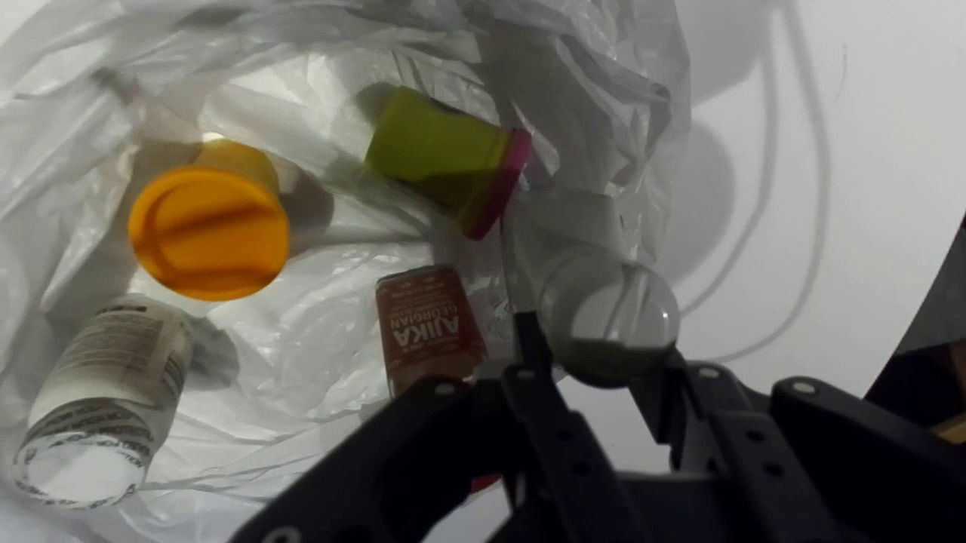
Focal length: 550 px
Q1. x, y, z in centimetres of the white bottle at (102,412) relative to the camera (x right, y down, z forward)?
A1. (-13.4, 4.8, 19.4)

